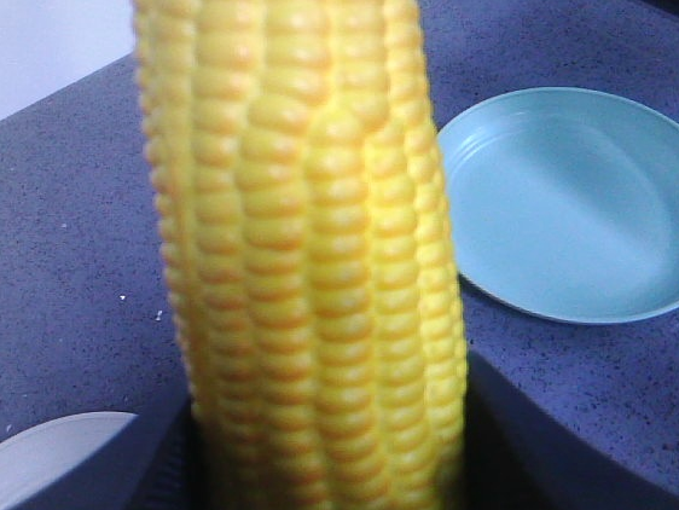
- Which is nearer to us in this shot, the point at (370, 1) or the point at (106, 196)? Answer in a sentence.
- I'd say the point at (370, 1).
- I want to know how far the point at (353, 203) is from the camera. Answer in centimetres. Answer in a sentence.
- The camera is 8.4 cm from the point at (353, 203).
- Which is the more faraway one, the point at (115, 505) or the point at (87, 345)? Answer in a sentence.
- The point at (87, 345) is deeper.
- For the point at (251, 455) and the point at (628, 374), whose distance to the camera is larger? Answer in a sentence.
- The more distant is the point at (628, 374).
